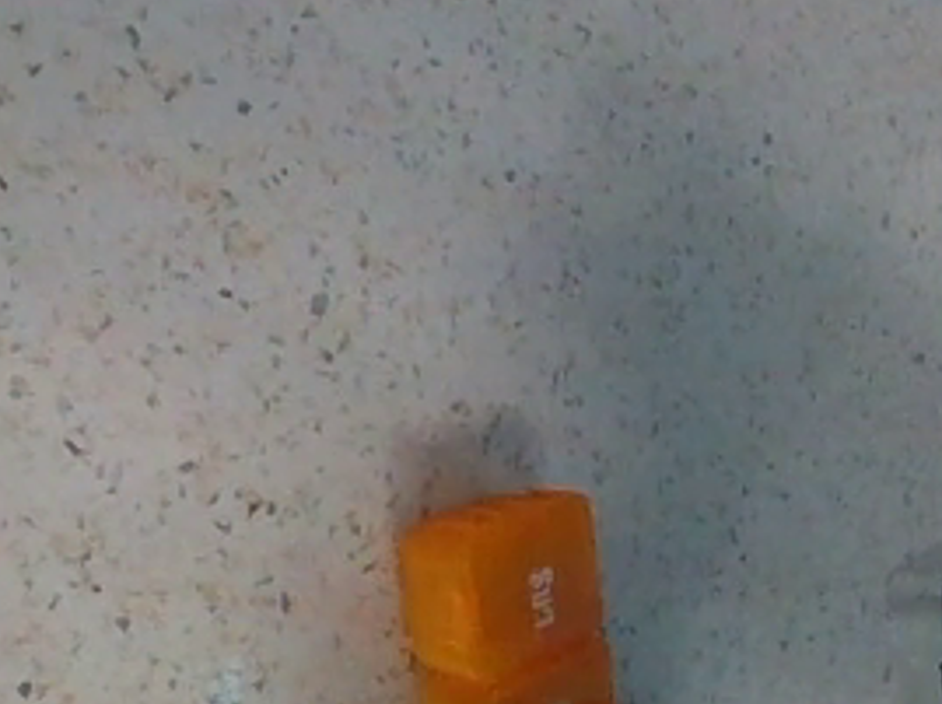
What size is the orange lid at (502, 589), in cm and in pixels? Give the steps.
Actual size ≈ 3.2 cm
Edge pixels: (486, 503), (519, 672)
Size in pixels = √((519 − 486)² + (672 − 503)²) = 172 px
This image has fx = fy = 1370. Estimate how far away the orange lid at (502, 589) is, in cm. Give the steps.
Distance from the camera = focal length × actual size ÷ size in pixels = 1370 × 3.2 ÷ 172 = 25.5 cm
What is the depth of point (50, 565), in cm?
21.3
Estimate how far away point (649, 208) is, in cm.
32.7
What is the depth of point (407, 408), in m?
0.268
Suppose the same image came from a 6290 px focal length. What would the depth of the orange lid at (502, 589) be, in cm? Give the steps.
Distance from the camera = focal length × actual size ÷ size in pixels = 6290 × 3.2 ÷ 172 = 117.0 cm
